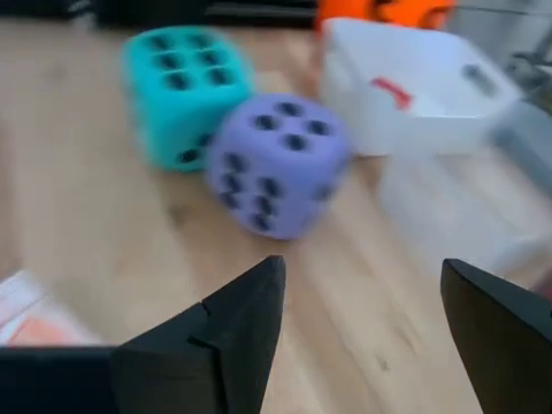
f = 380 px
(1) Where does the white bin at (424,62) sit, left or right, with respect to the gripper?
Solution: Right
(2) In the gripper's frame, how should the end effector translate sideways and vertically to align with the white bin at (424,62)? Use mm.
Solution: Right 110 millimeters, up 62 millimeters
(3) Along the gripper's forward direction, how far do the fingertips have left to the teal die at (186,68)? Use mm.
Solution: Around 185 millimeters
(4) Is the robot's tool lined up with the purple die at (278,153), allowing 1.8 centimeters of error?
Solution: Nope
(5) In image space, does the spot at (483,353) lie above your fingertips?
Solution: Nope
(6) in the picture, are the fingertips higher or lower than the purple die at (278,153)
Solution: Lower
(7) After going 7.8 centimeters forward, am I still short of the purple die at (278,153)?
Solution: Yep
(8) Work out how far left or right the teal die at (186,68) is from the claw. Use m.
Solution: Left 0.111 meters
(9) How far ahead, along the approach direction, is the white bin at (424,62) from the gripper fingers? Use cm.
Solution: Around 41.4 centimeters
